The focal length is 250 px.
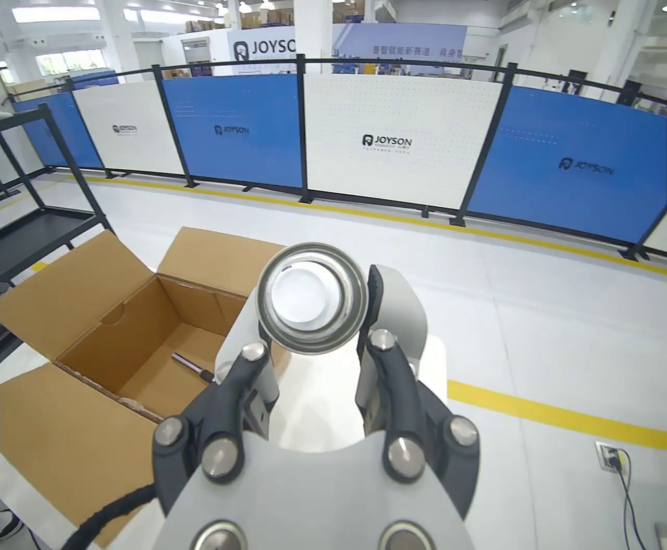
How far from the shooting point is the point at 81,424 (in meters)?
0.280

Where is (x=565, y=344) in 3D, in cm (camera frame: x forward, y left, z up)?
(128.5, -128.9, -37.2)

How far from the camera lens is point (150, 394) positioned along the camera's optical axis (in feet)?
1.580

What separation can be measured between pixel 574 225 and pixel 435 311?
163.6 centimetres

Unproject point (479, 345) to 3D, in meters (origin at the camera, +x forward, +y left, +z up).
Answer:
(1.285, -0.787, -0.365)

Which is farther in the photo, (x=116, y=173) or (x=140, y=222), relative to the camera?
(x=116, y=173)

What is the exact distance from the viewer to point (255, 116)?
6.871 ft

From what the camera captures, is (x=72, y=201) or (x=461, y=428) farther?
(x=72, y=201)

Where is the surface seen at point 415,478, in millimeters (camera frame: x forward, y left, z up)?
(54, -19, -45)

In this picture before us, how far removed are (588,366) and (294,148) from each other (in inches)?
98.16

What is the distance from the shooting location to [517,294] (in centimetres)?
156.3

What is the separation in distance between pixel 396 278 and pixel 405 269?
1710 mm

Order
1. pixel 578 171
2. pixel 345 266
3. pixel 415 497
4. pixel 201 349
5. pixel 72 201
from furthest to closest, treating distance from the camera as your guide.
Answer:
pixel 72 201
pixel 578 171
pixel 201 349
pixel 345 266
pixel 415 497

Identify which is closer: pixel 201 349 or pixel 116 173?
pixel 201 349

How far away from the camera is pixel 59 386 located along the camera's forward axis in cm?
32.2

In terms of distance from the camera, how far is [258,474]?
5.6 cm

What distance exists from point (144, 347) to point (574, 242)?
298.5cm

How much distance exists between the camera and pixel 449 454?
61mm

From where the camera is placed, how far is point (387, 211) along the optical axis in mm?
2366

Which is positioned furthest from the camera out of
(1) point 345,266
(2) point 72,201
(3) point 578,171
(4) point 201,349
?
(2) point 72,201

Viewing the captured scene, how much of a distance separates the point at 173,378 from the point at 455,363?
3.895ft

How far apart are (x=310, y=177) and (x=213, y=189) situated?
1.042 meters

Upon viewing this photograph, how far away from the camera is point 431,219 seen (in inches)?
88.80
